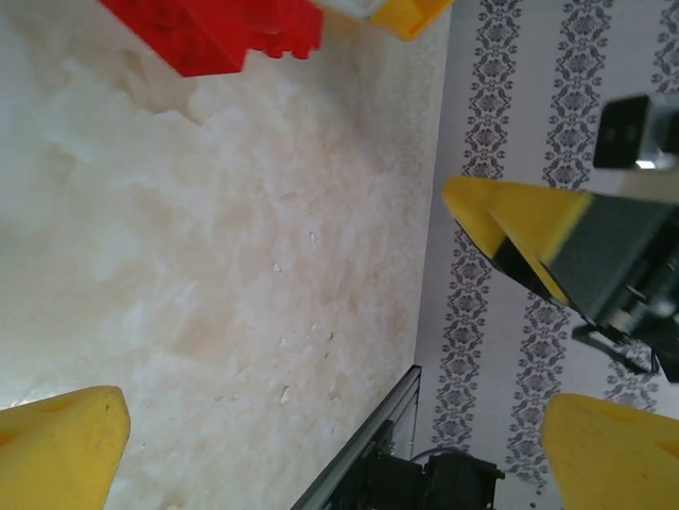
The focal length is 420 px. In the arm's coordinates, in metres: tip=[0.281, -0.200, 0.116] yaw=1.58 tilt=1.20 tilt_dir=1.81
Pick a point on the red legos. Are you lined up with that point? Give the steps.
Red legos: at (212, 33)
Going straight down, the gripper lands at: (31, 335)
Offset right in the image ≈ 0.056 m
Offset up in the image ≈ 0.098 m
Image right, in the arm's axes = (cos(yaw), sin(yaw)) = (cos(1.58), sin(1.58)) = (-0.009, 1.000)
Image up, in the arm's axes = (-sin(yaw), cos(yaw)) = (-1.000, -0.009)
Move = offset right × image right + offset up × image up = 0.056 × (-0.009, 1.000) + 0.098 × (-1.000, -0.009) = (-0.099, 0.055) m
New position = tip + move = (0.281, -0.200) + (-0.099, 0.055) = (0.182, -0.145) m
Distance to move = √((-0.099)² + 0.055²) = 0.113 m
Lined up (within 0.02 m)? 0.113 ≥ 0.02, so no
